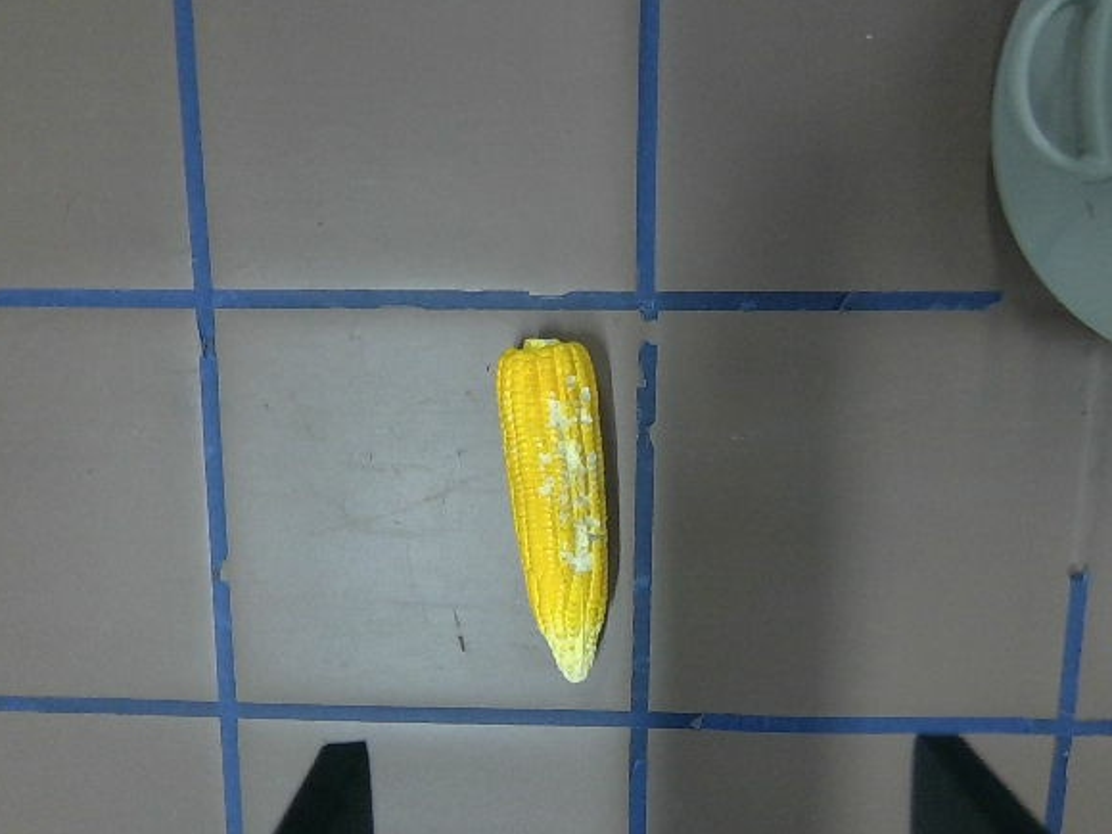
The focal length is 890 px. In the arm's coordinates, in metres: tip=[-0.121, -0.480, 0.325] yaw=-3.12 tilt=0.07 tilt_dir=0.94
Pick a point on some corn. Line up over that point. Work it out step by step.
Corn: at (545, 378)
Where the gripper would land: (614, 446)
Error right in the image ≈ -0.035 m
Error up in the image ≈ 0.041 m
Image right, in the arm's axes = (cos(yaw), sin(yaw)) = (cos(-3.12), sin(-3.12)) = (-1.000, -0.022)
Image up, in the arm's axes = (-sin(yaw), cos(yaw)) = (0.022, -1.000)
Move = error right × image right + error up × image up = -0.035 × (-1.000, -0.022) + 0.041 × (0.022, -1.000) = (0.036, -0.040) m
Goal = tip + move = (-0.121, -0.480) + (0.036, -0.040) = (-0.085, -0.520) m
Distance to move = √(0.036² + (-0.040)²) = 0.054 m
Lined up already (within 0.02 m)? 0.054 ≥ 0.02, so no
